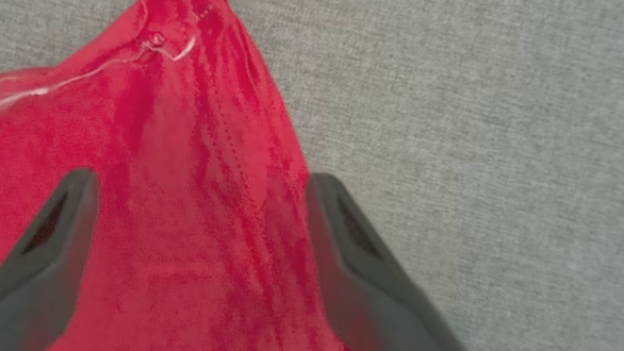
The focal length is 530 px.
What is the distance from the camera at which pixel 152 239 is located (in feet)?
0.537

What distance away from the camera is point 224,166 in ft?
0.539

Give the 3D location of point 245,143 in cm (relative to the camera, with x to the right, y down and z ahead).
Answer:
(-2.1, -1.0, 16.5)

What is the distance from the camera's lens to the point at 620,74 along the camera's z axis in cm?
19.4

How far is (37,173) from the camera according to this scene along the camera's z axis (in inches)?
6.07

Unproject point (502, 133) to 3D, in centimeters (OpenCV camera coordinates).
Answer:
(5.9, -1.4, 18.6)

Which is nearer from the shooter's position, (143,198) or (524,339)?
(143,198)

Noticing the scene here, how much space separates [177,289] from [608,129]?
14.9cm

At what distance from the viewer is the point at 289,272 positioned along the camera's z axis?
171 millimetres

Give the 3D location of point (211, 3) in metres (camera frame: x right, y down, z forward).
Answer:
(-0.031, -0.054, 0.160)

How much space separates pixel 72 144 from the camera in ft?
0.511

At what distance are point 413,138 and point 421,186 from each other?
0.051 ft

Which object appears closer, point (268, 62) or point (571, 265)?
point (268, 62)

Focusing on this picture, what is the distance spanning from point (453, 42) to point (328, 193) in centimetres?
9.9

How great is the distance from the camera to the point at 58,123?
0.505 feet

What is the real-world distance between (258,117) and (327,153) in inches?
1.01

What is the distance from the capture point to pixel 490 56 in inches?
7.26

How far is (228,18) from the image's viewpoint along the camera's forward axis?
0.161m

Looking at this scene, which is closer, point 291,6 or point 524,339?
point 291,6

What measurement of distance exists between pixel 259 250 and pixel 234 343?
1.24 inches

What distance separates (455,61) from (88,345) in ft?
0.493
